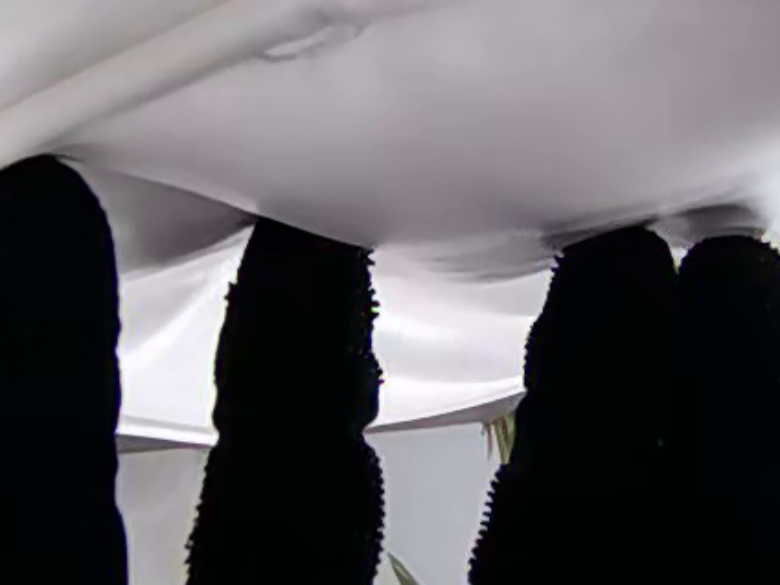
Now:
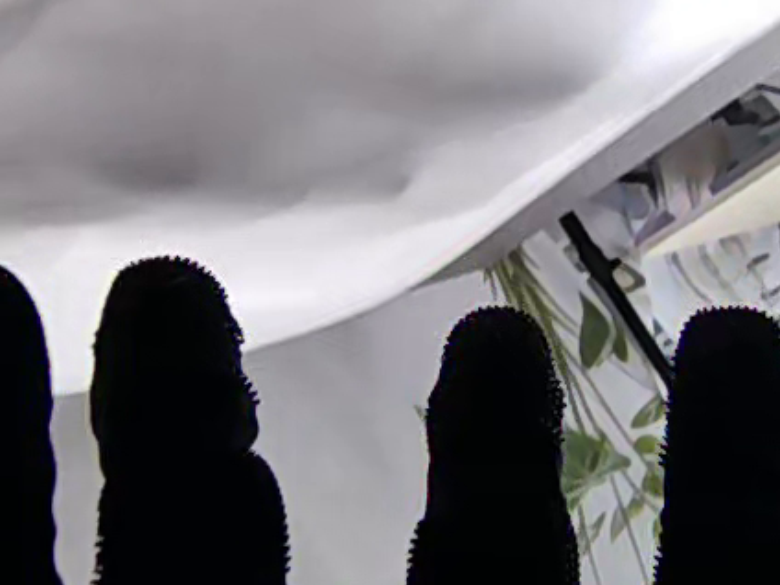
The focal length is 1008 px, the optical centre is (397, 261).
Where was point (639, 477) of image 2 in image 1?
out of view
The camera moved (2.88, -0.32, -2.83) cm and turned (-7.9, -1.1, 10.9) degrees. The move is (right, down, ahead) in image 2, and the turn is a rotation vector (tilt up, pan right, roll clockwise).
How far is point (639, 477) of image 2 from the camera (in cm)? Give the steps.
In image 1: out of view, so can't triangulate
Estimated depth ~ 101.0 cm
